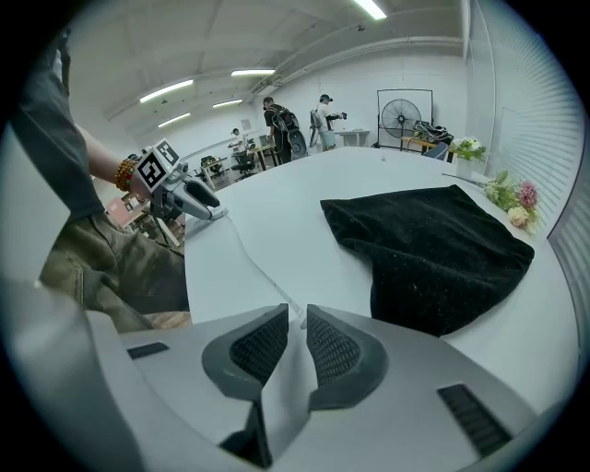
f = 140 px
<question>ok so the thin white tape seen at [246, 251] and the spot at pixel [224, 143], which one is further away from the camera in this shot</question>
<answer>the spot at pixel [224, 143]</answer>
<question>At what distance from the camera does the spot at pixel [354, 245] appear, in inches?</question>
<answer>6.1 in</answer>
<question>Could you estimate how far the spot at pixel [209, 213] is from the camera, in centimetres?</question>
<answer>28.0 cm</answer>
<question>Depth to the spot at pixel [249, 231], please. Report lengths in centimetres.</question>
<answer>23.9 cm</answer>
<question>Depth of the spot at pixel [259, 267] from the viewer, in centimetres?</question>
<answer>17.2 cm</answer>
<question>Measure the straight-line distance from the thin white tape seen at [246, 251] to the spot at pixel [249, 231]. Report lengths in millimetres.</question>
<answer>49 mm</answer>
